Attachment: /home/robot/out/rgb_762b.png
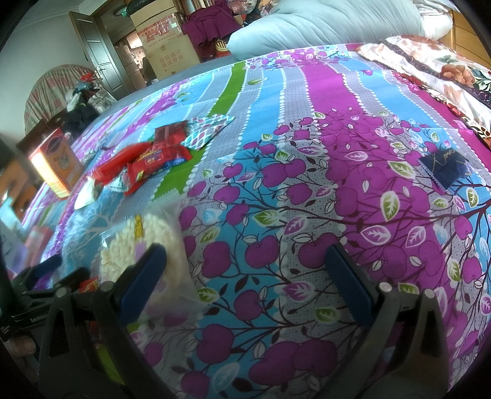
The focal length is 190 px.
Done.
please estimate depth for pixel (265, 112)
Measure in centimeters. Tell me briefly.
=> About 25.2 cm.
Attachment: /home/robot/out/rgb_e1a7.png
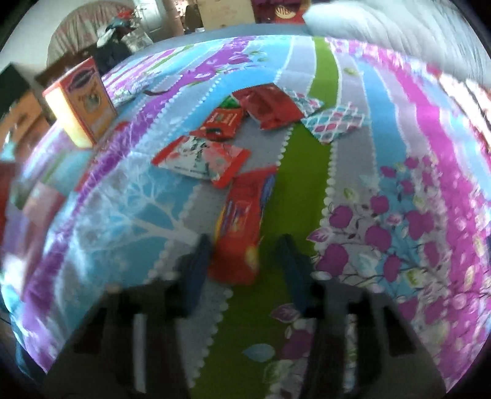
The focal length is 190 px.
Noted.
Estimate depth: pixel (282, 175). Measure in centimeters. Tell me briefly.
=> Somewhere near 15.5 cm.
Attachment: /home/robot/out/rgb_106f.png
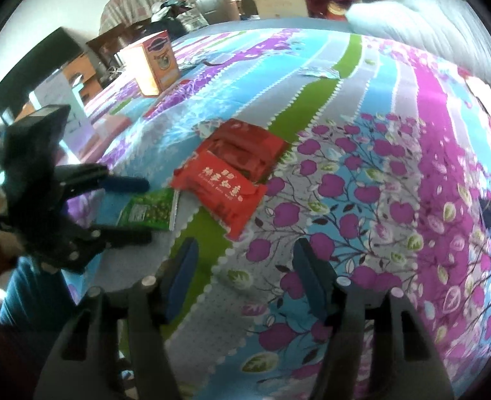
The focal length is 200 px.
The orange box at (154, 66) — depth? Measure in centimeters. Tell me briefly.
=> It's roughly 30.2 cm from the lens.
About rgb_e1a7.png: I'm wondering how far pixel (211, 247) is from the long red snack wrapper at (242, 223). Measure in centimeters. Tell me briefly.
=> Roughly 2.4 cm.
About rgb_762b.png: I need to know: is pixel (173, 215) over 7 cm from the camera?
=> Yes.
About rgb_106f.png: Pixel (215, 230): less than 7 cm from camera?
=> No.
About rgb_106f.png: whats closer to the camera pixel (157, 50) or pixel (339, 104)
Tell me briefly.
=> Should be pixel (339, 104).
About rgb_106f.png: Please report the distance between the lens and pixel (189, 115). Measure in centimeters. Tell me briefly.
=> The camera is 27.7 cm from pixel (189, 115).
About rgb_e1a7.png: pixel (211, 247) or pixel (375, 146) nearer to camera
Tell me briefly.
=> Closer: pixel (211, 247)
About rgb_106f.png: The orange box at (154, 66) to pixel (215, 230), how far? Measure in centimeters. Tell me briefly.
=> Straight line: 37.0 cm.
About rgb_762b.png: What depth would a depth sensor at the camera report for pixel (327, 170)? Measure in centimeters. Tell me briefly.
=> About 15.1 cm.
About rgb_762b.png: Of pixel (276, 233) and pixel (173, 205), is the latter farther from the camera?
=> Yes.
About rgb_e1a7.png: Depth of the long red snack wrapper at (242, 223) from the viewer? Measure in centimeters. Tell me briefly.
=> 11.4 cm, roughly.
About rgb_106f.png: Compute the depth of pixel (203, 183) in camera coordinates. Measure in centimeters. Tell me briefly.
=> Looks like 16.5 cm.
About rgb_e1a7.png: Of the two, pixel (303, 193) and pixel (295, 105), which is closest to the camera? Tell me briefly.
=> pixel (303, 193)
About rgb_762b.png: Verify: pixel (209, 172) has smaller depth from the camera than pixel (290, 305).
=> No.
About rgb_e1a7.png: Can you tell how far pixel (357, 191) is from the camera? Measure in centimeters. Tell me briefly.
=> Close to 13.5 cm.
